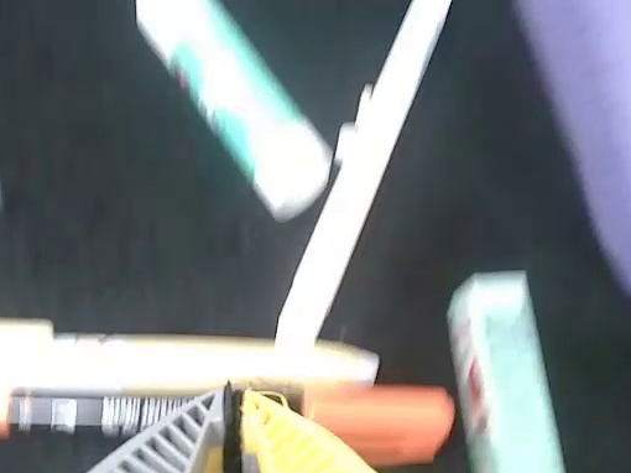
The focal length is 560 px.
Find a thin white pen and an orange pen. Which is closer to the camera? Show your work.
Thin white pen: pixel (355, 186), depth ≈ 17.8 cm
Orange pen: pixel (374, 415), depth ≈ 14.7 cm
Depths: 14.7 < 17.8
Answer: orange pen
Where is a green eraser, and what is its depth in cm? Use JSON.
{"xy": [504, 396], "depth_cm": 15.1}
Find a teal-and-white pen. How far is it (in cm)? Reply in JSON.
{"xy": [239, 100], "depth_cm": 17.6}
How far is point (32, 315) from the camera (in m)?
0.158
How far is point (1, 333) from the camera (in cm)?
14.9
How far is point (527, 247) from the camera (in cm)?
17.8
